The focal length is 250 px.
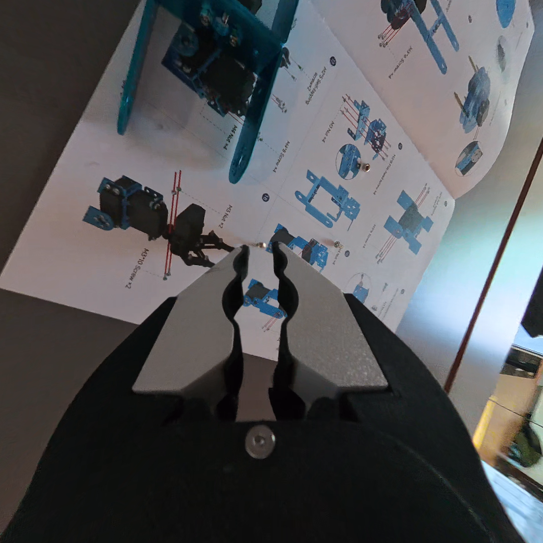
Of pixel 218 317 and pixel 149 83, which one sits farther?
pixel 149 83

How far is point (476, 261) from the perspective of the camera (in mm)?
310

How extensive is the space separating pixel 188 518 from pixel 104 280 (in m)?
0.114

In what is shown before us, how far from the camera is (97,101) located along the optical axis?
10.6cm

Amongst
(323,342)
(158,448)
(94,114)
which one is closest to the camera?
(158,448)

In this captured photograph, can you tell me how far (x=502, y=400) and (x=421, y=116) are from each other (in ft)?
16.848

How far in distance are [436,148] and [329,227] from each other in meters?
0.130

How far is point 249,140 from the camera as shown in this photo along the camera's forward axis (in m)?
0.124

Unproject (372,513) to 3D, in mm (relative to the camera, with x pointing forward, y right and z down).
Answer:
(42, 17, 40)

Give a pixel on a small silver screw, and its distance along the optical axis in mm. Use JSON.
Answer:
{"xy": [261, 245], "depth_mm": 162}

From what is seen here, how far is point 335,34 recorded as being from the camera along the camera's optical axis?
0.508 ft

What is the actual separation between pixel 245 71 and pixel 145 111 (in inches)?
2.34

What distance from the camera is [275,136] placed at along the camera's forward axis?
15.1cm

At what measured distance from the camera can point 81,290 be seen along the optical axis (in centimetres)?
11.8

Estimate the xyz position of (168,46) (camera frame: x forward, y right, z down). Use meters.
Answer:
(0.115, -0.049, -0.107)

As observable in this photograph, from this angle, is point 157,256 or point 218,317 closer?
point 218,317

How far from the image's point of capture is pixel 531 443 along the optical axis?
390.4 centimetres

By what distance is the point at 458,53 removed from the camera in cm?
19.7
